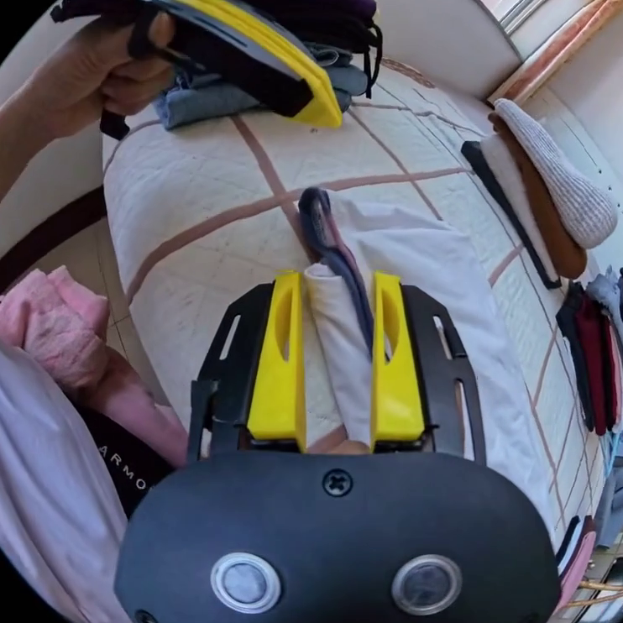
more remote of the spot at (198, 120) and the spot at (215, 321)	The spot at (198, 120)
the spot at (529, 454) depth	158 millimeters
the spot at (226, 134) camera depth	202 millimeters
